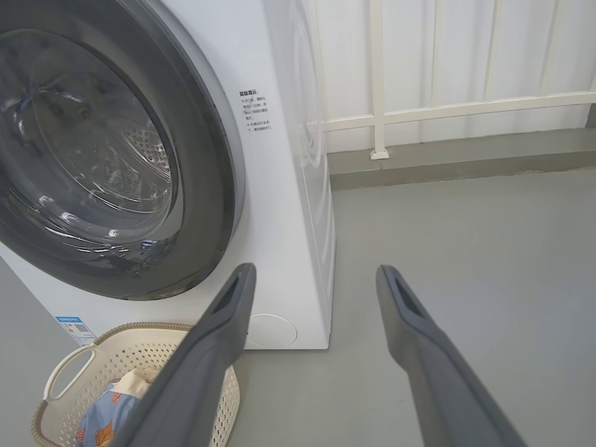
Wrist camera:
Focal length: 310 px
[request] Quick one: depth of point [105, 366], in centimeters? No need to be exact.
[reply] About 56 cm from the camera.
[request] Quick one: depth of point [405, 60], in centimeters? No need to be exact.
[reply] About 104 cm from the camera.
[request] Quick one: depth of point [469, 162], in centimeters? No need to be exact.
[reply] About 107 cm from the camera.
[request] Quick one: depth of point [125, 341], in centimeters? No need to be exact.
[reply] About 59 cm from the camera.
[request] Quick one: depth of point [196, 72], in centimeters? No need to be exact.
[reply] About 31 cm from the camera.
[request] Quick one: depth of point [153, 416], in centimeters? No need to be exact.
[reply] About 6 cm from the camera.
